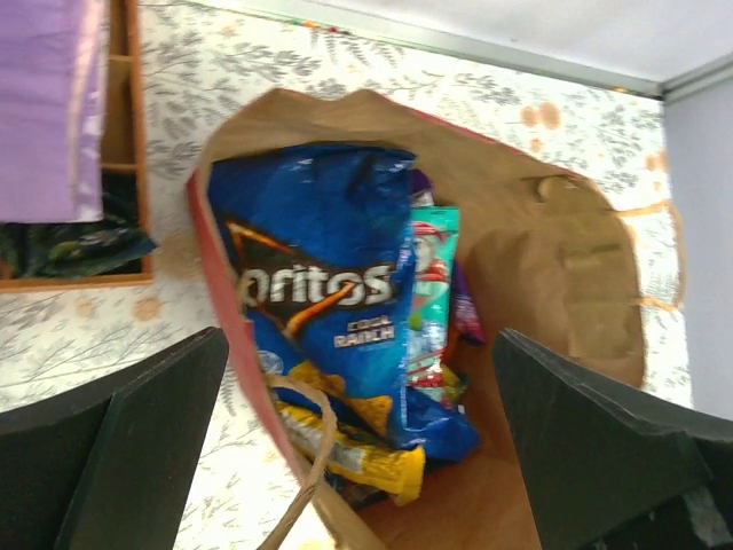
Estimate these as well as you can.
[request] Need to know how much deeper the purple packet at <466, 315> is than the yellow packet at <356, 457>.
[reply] ~7cm.
